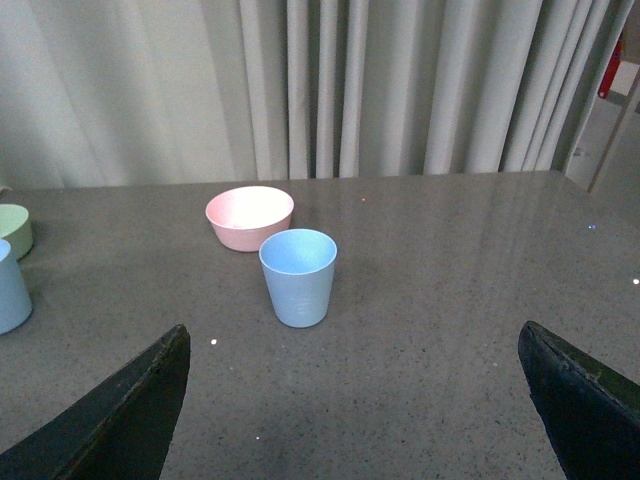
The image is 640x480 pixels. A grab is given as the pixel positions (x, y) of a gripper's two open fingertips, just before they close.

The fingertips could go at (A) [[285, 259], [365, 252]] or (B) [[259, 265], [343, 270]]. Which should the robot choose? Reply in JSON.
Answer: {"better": "B", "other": "finger_hits_object"}

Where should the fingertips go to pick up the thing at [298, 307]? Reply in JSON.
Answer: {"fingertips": [[255, 274], [342, 269]]}

